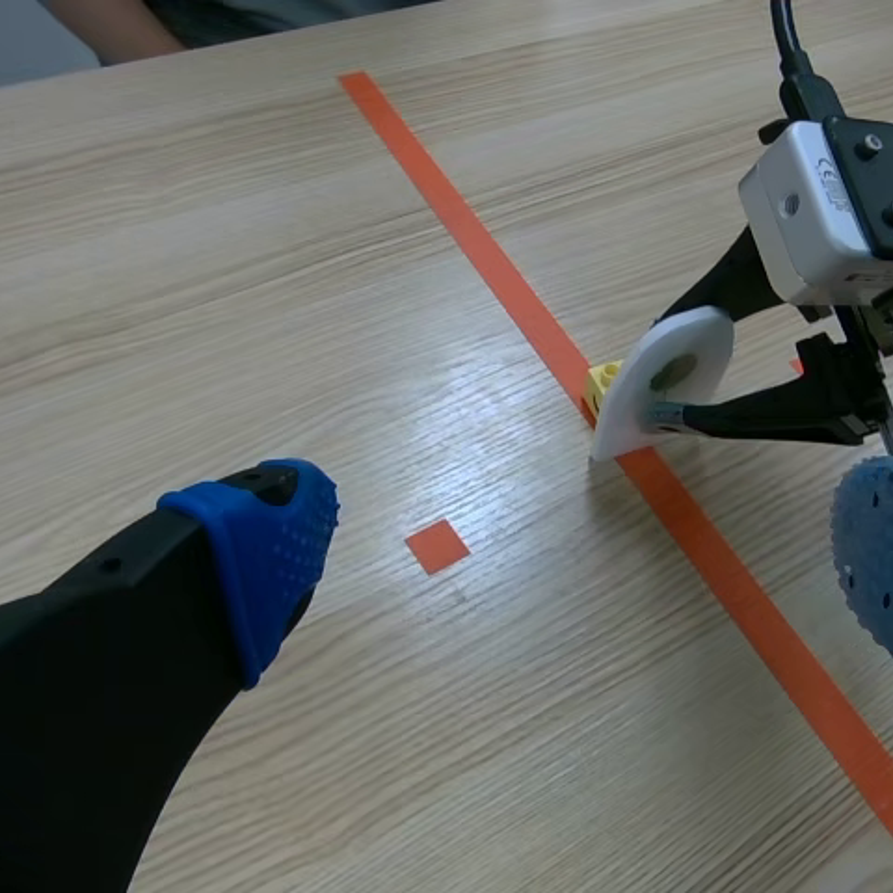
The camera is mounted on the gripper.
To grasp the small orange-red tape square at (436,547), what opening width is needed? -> Around 19 mm across.
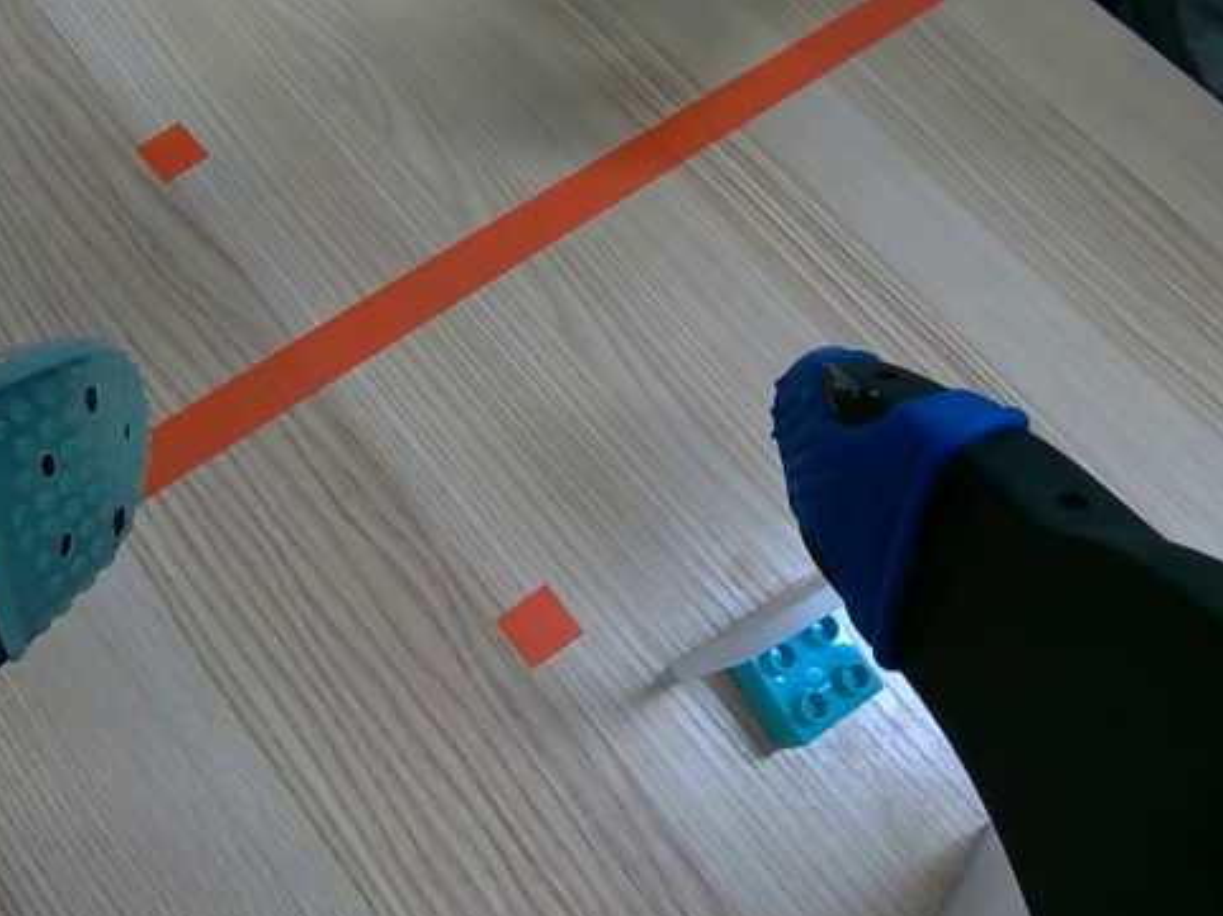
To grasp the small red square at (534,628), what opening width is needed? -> Around 20 mm across.
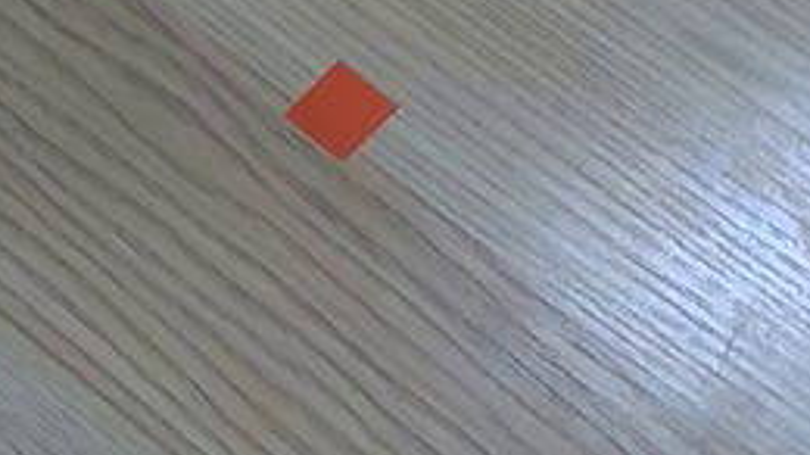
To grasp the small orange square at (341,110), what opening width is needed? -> Around 20 mm across.
